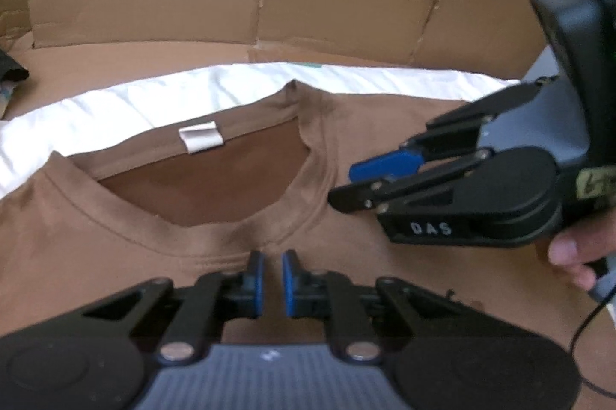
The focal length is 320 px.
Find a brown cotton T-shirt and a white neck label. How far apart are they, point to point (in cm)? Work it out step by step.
Brown cotton T-shirt: pixel (59, 267), depth ≈ 13.7 cm
White neck label: pixel (200, 138), depth ≈ 20.5 cm
Gap in the image plane ≈ 9.9 cm
Depth gap = 20.5 − 13.7 = 6.8 cm
Straight-line distance = √(gap in the image plane² + depth gap²) = √(9.9² + 6.8²) = 12.0 cm
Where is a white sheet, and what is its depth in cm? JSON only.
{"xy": [123, 105], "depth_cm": 21.9}
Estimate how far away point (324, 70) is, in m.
0.306
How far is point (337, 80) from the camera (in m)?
0.298
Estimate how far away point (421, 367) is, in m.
0.049
